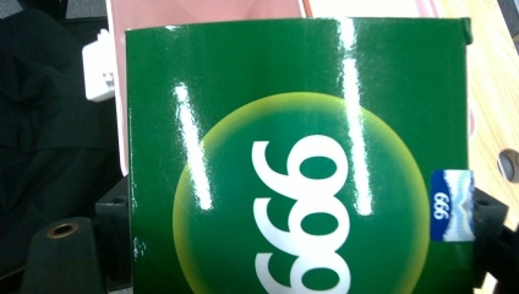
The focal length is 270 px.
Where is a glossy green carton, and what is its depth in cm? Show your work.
Pixel: (301, 180)
Edges: (130, 160), (466, 154)
Apparent span = sqrt((466 - 130)^2 + (160 - 154)^2) = 336 px
Actual span: about 8.2 cm
Depth = focal length * actual span / apparent span = 270 * 8.2 / 336 = 6.6 cm
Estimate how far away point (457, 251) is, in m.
0.065
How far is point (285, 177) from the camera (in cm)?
6.2
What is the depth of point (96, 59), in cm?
20.4
